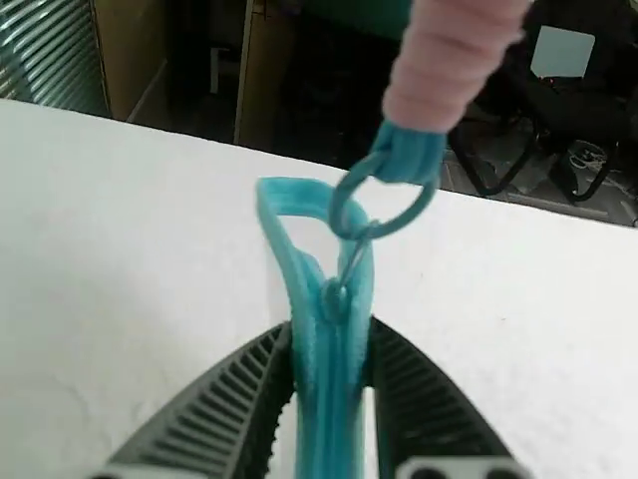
Range to pixel x=120, y=338 (inches)? Reply in plain English.
Approximately 13.3 inches.
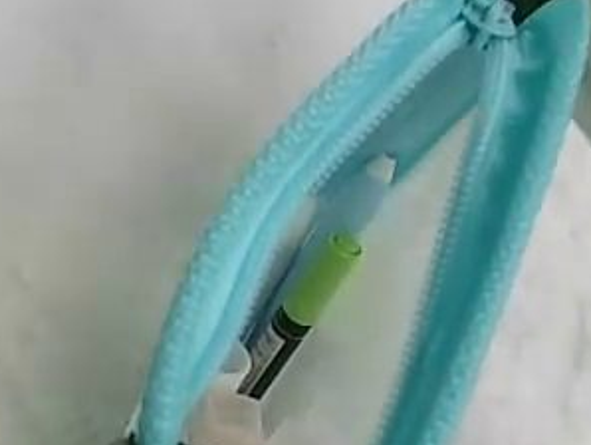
Range to pixel x=78, y=46 (inches)? Reply in plain English.
Approximately 14.8 inches.
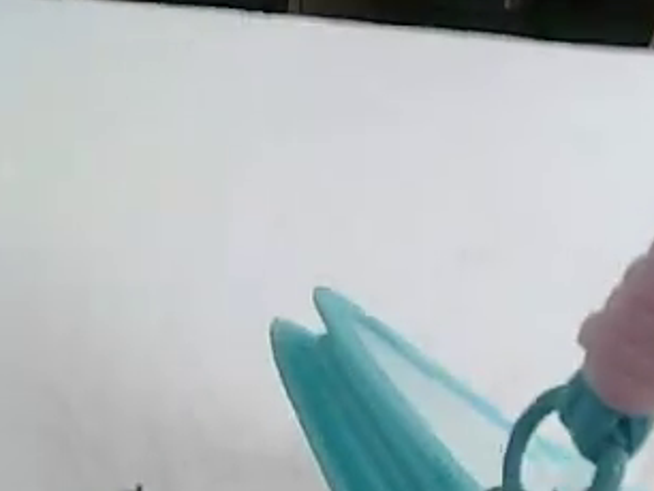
Range to pixel x=635, y=92 (inches)? Reply in plain English.
Approximately 21.4 inches.
